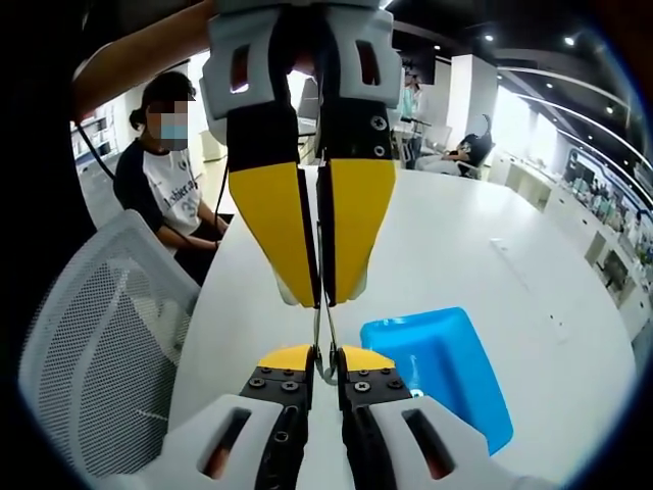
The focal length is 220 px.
Q1. Point x=503, y=329 vs point x=280, y=241: is the first one farther from the camera? Answer in JSON.
A1. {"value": true}

Q2. Next, the distance between point x=457, y=271 and point x=206, y=144. Use centimeters. Answer in JSON.
A2. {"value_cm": 427}

Q3. What's the depth to point x=457, y=271? Use centimeters. Answer in JSON.
A3. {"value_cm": 32}

Q4. Distance between point x=418, y=293 and point x=266, y=274 please
Use centimeters. Answer in JSON.
A4. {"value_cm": 22}

Q5. Okay, point x=266, y=274 versus point x=206, y=144: which one's closer to the camera? Answer in JSON.
A5. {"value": "point x=266, y=274"}

Q6. Point x=503, y=329 to point x=388, y=279, how far? Use centimeters. Answer in JSON.
A6. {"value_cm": 20}

Q7. Point x=388, y=279 is less than 50 cm from camera, true? Answer in JSON.
A7. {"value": true}

